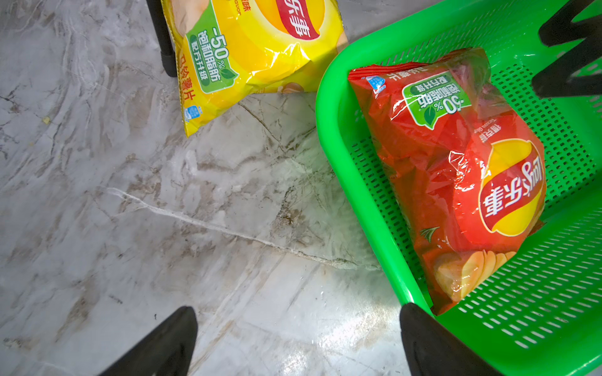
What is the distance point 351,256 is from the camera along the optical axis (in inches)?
9.29

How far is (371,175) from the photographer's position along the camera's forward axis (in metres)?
0.247

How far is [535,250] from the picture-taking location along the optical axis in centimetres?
21.9

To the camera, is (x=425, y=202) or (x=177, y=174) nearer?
(x=425, y=202)

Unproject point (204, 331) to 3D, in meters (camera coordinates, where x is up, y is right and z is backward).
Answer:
(-0.132, -0.096, -0.219)

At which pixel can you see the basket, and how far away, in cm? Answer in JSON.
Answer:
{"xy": [330, 129], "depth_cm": 15.9}

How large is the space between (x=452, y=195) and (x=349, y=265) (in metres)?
0.119

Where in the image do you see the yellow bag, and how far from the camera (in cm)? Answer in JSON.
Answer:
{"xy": [253, 49], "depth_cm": 18.6}

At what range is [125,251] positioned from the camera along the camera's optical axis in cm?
22.9

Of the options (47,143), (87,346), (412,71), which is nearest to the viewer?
(412,71)

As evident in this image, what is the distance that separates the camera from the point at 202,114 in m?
0.203

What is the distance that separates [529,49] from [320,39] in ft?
0.909

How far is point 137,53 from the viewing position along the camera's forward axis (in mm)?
266

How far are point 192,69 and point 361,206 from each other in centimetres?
18.4

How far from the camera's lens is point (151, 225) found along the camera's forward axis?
234 millimetres

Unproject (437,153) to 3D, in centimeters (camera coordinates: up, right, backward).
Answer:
(3.0, 10.8, -16.2)

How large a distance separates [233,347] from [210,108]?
0.225 metres

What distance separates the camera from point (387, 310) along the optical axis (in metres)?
0.228
